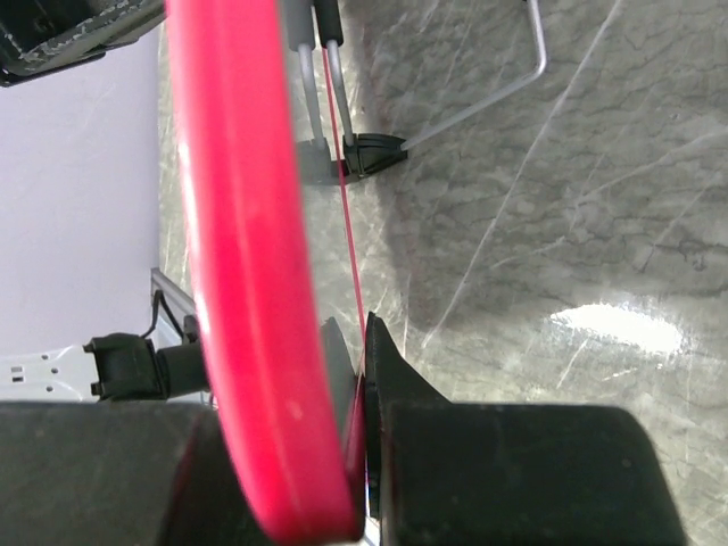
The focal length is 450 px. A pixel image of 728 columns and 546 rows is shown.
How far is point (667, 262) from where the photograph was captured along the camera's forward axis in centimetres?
18.6

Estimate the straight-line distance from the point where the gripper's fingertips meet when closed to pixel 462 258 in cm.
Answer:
13.5

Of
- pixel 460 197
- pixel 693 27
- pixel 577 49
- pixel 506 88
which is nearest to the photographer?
pixel 693 27

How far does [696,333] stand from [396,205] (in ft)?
0.610

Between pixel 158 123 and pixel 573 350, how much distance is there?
2.342 feet

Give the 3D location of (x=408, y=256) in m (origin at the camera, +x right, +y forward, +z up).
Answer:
(0.024, 0.302, 0.010)

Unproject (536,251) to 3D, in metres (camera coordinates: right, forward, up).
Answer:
(0.084, 0.231, 0.010)

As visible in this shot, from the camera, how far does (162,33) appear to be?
26.78 inches

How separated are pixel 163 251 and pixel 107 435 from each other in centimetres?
77.8

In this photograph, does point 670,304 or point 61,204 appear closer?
point 670,304

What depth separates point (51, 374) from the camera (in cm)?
44.4

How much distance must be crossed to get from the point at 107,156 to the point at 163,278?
20.8 cm

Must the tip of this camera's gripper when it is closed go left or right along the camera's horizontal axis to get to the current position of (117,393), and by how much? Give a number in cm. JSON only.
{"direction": "left", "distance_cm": 26.3}

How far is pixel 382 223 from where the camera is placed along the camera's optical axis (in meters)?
0.319

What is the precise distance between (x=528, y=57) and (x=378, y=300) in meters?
0.183

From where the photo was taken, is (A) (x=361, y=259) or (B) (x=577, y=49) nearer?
(B) (x=577, y=49)

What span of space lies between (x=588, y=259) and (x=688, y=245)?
4.1 cm

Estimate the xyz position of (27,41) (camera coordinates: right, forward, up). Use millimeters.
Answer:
(-104, 133, 69)

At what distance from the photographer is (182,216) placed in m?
0.652

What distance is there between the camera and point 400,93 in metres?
0.297

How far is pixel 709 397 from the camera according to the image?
0.586 feet

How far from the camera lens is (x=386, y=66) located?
305 mm

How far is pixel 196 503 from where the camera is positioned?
3.3 centimetres

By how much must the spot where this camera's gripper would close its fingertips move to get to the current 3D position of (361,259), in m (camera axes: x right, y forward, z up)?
(-0.004, 0.191, 0.027)

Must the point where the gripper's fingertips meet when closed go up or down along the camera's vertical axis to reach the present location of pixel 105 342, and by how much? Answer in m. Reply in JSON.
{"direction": "down", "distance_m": 0.061}

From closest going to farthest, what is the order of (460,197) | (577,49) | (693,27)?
(693,27) → (577,49) → (460,197)

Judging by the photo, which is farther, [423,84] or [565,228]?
[423,84]
